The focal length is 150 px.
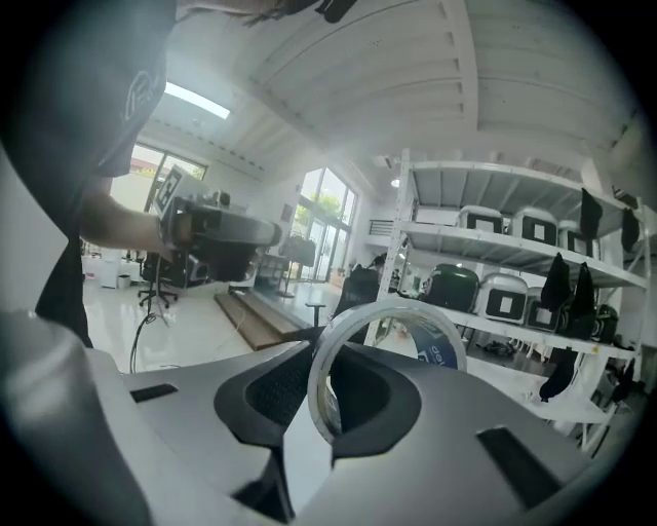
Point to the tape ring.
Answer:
(382, 362)

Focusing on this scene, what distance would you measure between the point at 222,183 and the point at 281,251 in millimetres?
2087

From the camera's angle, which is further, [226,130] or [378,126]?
[226,130]

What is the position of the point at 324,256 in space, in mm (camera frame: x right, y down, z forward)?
(-51, -252, 5305)

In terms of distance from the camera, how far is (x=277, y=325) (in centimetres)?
190.9

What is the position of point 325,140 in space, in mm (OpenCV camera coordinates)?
(-7, -1926, 2060)

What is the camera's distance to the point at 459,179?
0.774 meters

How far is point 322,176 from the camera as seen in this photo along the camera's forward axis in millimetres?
4593

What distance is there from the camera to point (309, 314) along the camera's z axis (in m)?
2.381

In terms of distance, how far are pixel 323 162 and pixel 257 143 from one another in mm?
1287

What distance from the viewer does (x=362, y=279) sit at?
5.156 ft

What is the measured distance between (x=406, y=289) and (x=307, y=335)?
98.2 centimetres

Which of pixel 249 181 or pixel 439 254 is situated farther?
pixel 249 181

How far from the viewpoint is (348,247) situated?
232.98 inches

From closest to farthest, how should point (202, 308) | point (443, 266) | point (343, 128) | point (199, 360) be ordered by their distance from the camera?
1. point (443, 266)
2. point (199, 360)
3. point (343, 128)
4. point (202, 308)

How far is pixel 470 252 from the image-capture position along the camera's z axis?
918mm

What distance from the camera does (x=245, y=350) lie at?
1.482m

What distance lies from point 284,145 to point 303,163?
47.4 cm
